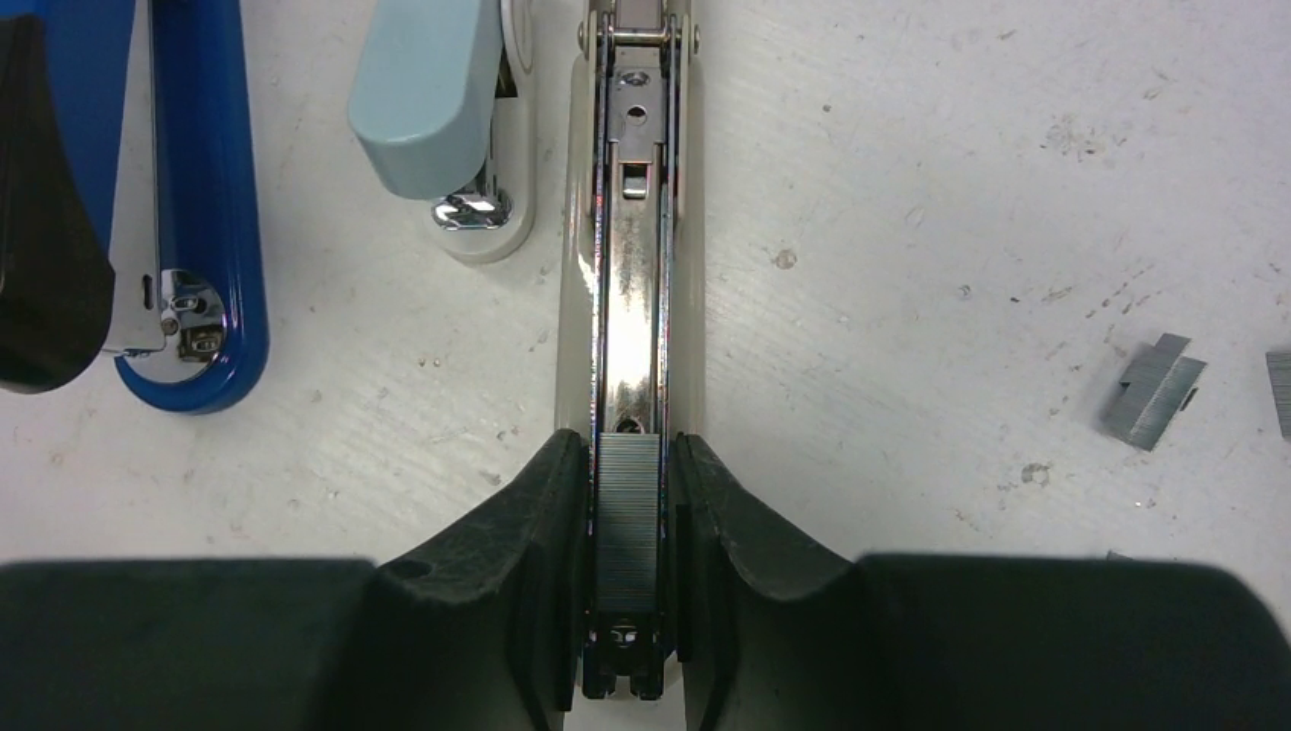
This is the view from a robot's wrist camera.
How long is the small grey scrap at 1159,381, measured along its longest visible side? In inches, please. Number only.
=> 1.0
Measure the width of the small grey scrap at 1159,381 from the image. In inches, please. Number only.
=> 0.6
